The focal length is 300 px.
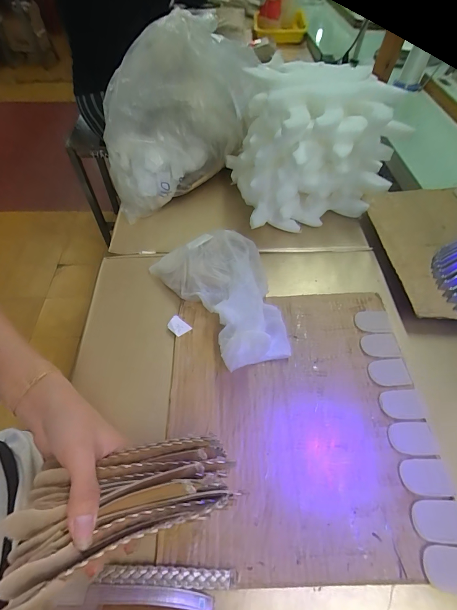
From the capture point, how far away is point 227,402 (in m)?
0.343

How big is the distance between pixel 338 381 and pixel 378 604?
0.192 meters

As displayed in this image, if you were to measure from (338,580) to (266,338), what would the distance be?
21.6cm

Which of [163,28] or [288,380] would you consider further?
[163,28]

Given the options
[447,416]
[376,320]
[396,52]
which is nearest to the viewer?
[447,416]

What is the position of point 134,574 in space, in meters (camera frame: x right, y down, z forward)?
(-0.079, 0.228, 0.252)

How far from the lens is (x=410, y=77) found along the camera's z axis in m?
0.772

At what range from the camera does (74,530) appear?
0.197m

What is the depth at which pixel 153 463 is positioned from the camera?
241mm

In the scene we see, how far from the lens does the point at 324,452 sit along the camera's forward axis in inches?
12.30

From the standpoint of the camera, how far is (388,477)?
30.1cm

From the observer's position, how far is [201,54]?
0.415 m

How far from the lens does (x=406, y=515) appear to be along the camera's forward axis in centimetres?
28.2

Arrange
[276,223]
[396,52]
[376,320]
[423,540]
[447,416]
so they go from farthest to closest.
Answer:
1. [396,52]
2. [276,223]
3. [376,320]
4. [447,416]
5. [423,540]

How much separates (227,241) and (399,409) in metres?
0.304

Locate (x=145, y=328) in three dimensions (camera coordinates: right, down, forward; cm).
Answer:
(-11.6, 3.2, 41.5)

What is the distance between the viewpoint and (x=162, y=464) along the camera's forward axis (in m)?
0.242

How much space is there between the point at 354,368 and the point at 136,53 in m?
0.533

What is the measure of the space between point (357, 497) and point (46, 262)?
154.4 centimetres

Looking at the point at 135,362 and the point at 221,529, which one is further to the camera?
the point at 135,362

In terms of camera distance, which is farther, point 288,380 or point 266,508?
point 288,380

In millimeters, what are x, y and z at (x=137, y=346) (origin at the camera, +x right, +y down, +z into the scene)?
(-129, 59, 421)

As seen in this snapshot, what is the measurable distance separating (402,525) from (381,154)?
1.531 feet
